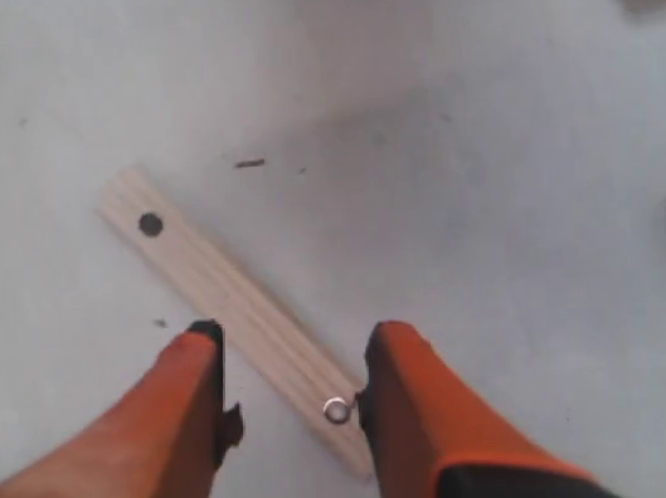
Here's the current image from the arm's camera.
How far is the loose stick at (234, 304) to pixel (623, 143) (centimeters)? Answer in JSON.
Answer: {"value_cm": 11.4}
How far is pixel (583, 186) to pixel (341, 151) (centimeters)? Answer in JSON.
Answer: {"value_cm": 6.4}
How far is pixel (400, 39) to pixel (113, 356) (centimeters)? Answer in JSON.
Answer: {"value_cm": 12.9}
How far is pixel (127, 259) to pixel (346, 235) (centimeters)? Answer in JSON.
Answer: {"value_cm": 6.9}
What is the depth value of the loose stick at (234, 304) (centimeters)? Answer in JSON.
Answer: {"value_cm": 18.5}
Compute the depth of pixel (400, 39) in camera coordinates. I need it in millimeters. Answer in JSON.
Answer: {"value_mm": 167}
